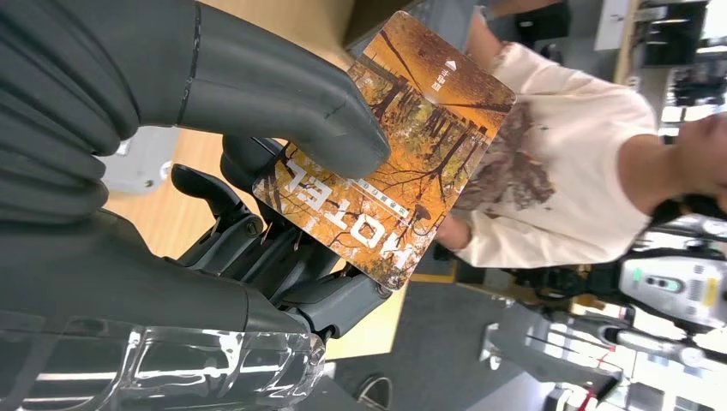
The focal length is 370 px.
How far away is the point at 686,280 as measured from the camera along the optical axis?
1.547m

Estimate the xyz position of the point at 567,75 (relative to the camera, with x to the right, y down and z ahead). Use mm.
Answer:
(439, -288, 782)

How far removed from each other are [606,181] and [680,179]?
10.9cm

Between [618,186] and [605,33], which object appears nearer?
[618,186]

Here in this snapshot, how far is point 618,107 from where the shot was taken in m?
0.728

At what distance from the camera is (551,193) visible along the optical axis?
0.760 m

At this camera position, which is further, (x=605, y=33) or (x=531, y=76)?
(x=605, y=33)

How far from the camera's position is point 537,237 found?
0.767 meters

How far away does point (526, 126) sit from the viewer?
80.0 centimetres

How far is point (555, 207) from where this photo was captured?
0.758 meters

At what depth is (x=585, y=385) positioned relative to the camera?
277.9 centimetres

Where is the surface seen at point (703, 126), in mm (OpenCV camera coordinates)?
(533, -132, 572)

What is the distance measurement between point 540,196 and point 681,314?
4.476 ft

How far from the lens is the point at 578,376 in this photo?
283.5cm

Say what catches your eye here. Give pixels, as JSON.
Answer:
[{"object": "card", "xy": [393, 141]}]

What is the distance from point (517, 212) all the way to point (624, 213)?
193 mm

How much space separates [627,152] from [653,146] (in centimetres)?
4.1

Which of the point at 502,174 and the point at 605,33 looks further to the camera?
the point at 605,33
